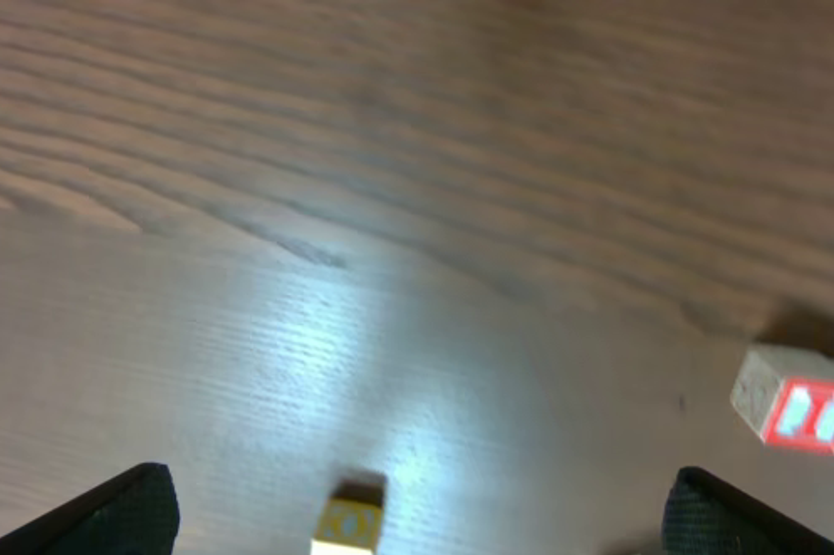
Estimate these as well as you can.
does the yellow-faced cube fall within 40 centimetres of gripper tips
1) Yes 2) No
1)
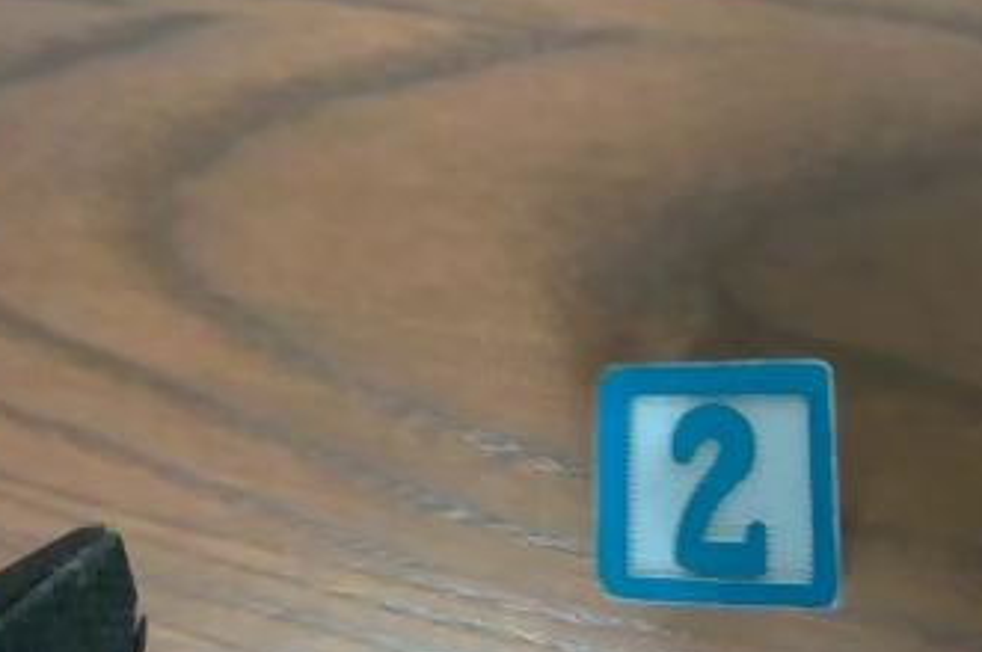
does the block at pixel 716,448 fall within 6 centimetres of gripper tips
1) No 2) Yes
2)
